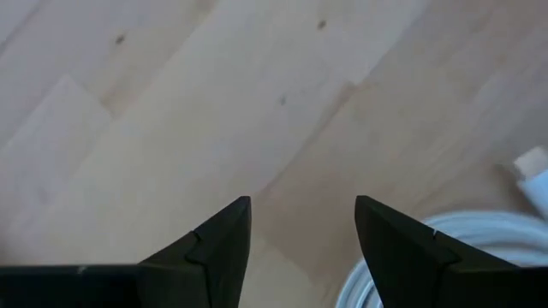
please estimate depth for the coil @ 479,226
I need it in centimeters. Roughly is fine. 13 cm, roughly.
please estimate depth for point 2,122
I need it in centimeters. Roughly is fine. 17 cm, roughly.
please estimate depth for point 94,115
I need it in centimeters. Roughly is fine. 16 cm, roughly.
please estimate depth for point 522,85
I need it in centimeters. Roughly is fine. 14 cm, roughly.
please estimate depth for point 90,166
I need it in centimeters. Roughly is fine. 16 cm, roughly.
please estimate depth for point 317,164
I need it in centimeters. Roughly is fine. 15 cm, roughly.
